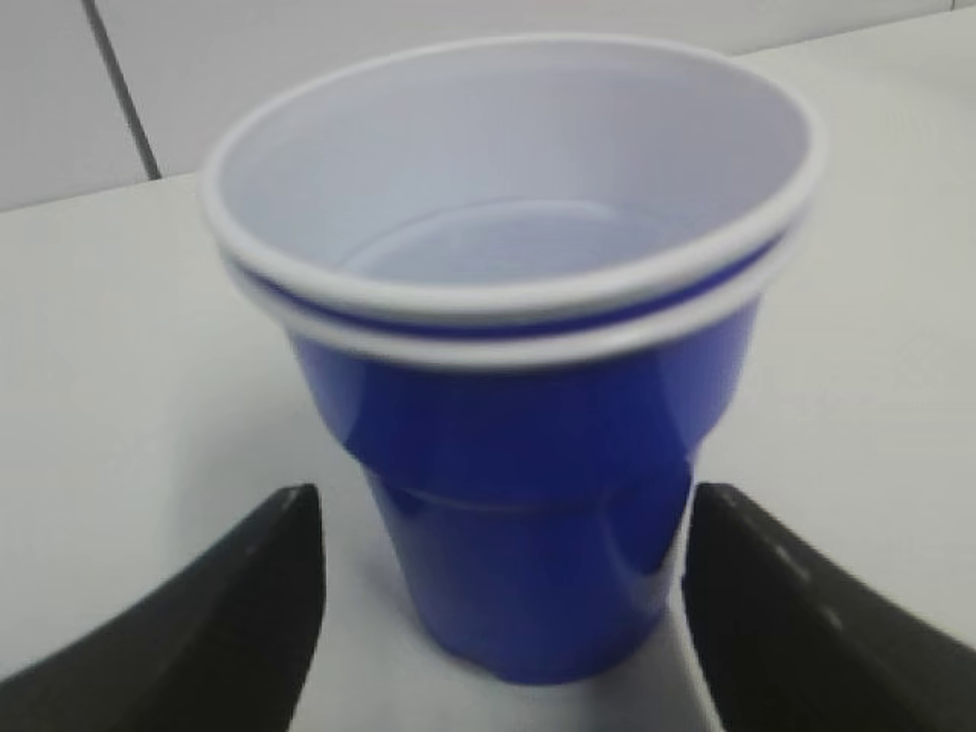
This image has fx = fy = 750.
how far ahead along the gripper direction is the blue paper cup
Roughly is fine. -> 32 mm.
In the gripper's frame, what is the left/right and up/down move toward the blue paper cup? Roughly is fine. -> Right: 6 mm; up: 53 mm.
